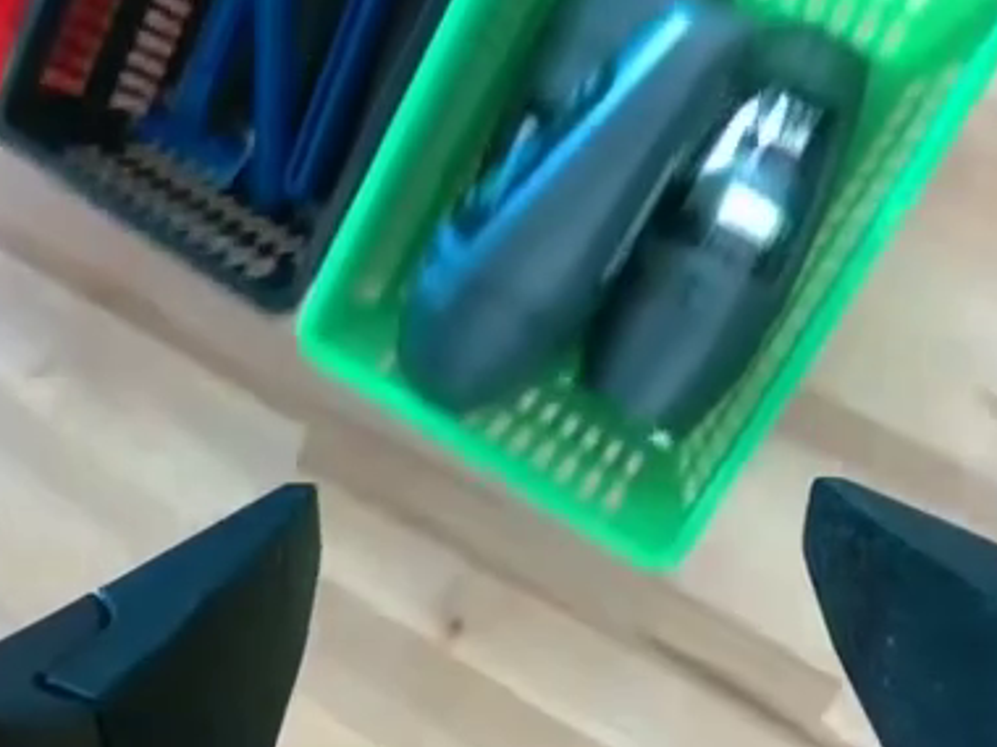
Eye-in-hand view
The vertical direction in the image that takes the gripper away from the black basket near (101, 48) is down.
The black basket near (101, 48) is, relative to the gripper in this image, on the left.
